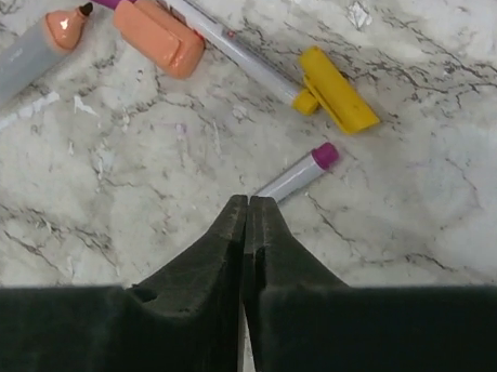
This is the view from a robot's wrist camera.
### In the image, is the yellow cap near column 331, row 90 up or down from the purple-ended pen near column 315, row 162?
up

### Seen in this image, does the gripper lie left or right of the yellow cap near column 331, row 90?
left

### In the photo, do the fingertips sit to the right or to the left of the purple-ended pen near column 315, row 162?
left

### Determine whether a 10 cm forward translation of the gripper moves the fingertips beyond the point level with the purple-ended pen near column 315, row 162.
yes

